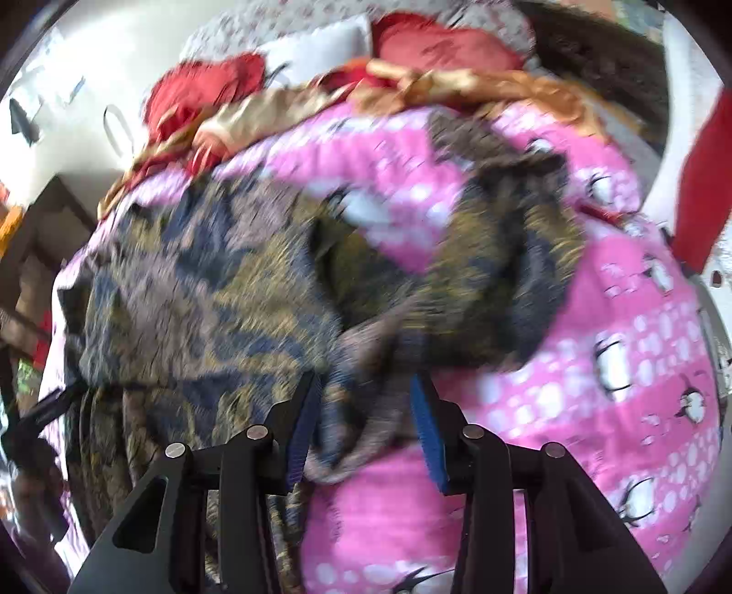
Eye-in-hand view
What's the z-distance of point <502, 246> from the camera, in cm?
16.8 cm
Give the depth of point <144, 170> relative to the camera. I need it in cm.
28.0 cm
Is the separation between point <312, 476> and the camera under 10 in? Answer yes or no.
yes
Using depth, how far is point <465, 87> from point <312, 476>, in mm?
476 mm
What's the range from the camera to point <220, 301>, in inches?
7.9 in
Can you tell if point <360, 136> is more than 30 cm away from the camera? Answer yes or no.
no
